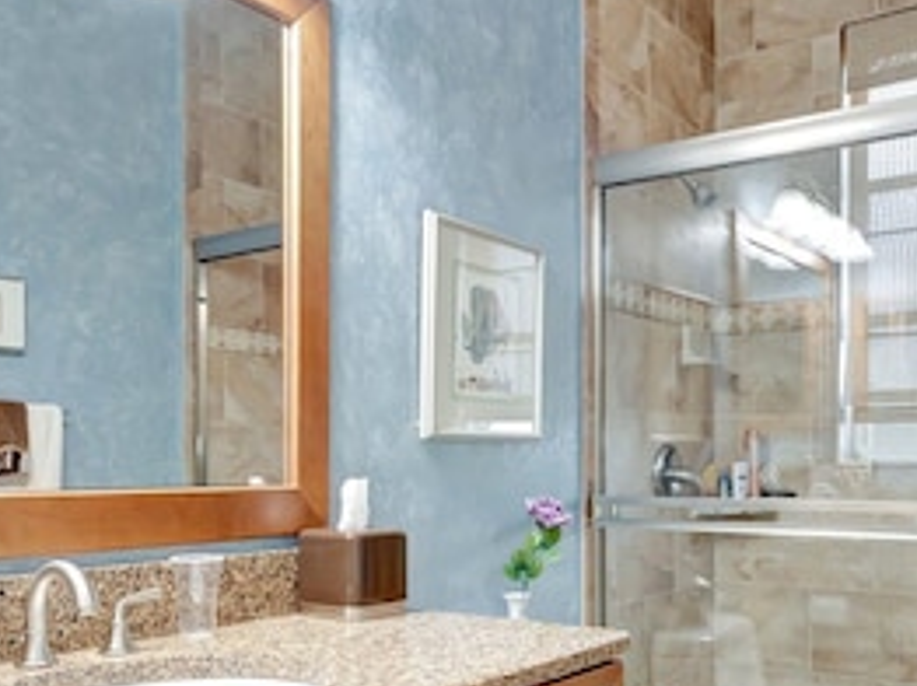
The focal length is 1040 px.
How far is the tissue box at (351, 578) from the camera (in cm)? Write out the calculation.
Opposite edges: (295, 572), (408, 572)
True span ≈ 17.8 cm
Span in pixels = 408 - 295 = 113 px
Depth = focal length * true span / span in pixels = 1040 * 17.8 / 113 = 163.8 cm
